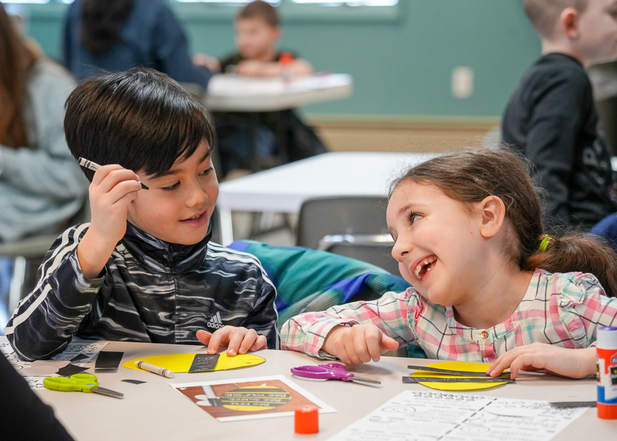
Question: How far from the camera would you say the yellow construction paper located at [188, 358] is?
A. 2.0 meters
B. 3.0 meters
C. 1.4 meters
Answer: C

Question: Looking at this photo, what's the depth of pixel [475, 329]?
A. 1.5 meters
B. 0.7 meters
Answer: A

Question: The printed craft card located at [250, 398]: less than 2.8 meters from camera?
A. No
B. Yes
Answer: B

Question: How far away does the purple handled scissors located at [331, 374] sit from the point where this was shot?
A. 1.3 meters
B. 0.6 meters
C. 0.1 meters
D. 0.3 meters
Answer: A

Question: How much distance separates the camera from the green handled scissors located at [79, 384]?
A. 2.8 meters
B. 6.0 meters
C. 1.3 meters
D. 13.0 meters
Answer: C

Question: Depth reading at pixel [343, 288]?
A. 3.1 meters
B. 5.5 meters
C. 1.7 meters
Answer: C

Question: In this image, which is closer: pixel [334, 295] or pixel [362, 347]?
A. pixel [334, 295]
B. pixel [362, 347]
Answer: B

